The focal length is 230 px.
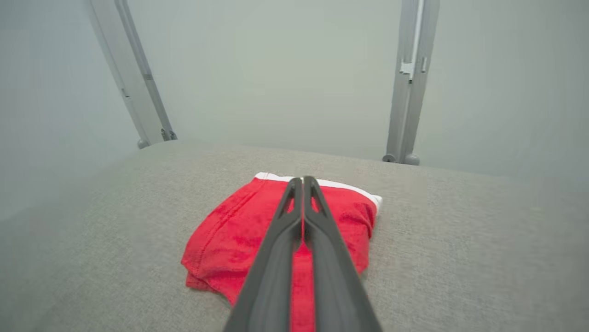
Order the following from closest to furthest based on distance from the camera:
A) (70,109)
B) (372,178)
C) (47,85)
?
(372,178), (47,85), (70,109)

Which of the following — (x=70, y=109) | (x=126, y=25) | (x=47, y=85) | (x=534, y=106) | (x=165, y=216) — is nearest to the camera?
(x=165, y=216)

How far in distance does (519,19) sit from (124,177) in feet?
2.787

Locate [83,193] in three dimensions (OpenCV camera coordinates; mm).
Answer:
(-389, 52, 407)

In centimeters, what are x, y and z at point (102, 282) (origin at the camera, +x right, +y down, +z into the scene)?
(-20.7, 12.8, 23.7)

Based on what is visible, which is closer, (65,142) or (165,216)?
(165,216)

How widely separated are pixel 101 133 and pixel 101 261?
79.1cm

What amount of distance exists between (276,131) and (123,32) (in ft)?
2.415

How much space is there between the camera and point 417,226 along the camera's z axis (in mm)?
256

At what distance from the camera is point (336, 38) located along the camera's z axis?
0.591m

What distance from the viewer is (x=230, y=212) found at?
0.781 feet

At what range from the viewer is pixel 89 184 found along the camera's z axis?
43.4 cm

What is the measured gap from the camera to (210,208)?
1.044 feet

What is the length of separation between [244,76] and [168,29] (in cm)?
34.4

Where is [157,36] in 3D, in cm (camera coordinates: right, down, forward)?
(-51.3, -48.8, 83.9)

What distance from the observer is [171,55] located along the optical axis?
0.857m

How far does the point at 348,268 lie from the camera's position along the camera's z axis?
62mm

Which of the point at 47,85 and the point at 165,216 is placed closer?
the point at 165,216

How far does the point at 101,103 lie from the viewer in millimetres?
821

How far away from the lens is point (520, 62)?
0.459 metres

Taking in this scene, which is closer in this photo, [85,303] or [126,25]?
[85,303]

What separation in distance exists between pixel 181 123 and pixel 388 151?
0.880 meters

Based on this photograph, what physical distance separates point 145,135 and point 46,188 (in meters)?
0.402
